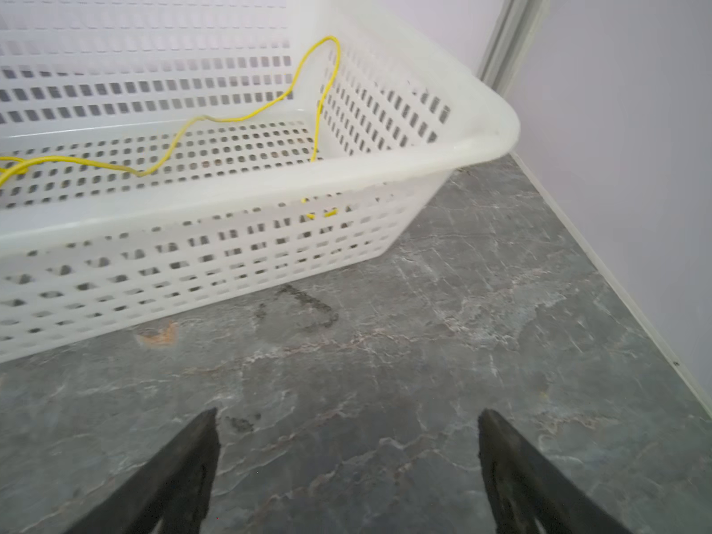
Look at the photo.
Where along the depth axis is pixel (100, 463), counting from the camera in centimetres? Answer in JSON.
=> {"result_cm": 12.9}
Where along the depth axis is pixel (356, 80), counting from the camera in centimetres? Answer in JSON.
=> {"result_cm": 23.1}
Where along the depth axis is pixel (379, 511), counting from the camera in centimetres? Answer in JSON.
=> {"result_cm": 13.4}
